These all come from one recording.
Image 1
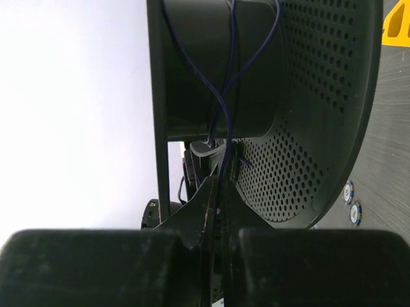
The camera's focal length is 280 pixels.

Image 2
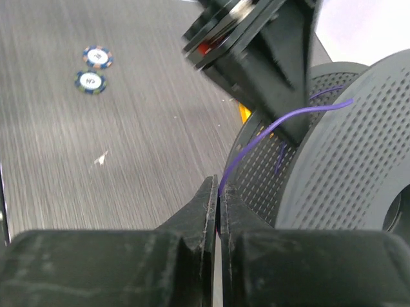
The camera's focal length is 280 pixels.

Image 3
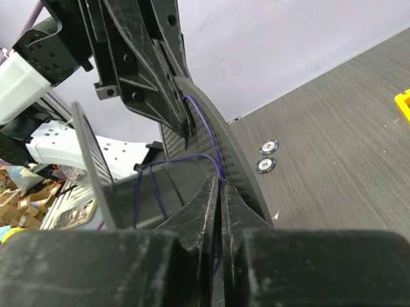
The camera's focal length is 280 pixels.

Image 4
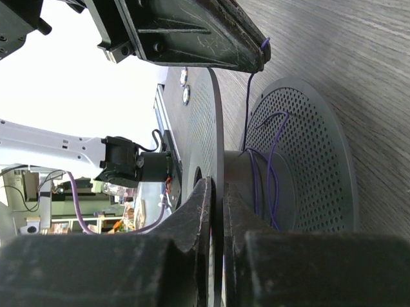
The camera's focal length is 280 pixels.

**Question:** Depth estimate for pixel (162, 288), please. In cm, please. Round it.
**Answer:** 4

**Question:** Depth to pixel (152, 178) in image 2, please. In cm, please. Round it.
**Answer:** 37

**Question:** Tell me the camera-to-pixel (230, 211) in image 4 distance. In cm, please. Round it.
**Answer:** 10

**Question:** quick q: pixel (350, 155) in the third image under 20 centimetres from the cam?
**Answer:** Nope

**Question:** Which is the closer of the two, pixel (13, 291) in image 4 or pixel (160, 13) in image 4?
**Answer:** pixel (13, 291) in image 4

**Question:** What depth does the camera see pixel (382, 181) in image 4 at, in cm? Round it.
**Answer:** 15

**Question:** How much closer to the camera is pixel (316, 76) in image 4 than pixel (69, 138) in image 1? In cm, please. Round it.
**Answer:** 56

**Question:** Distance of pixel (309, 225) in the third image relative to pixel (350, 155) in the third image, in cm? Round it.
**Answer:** 14

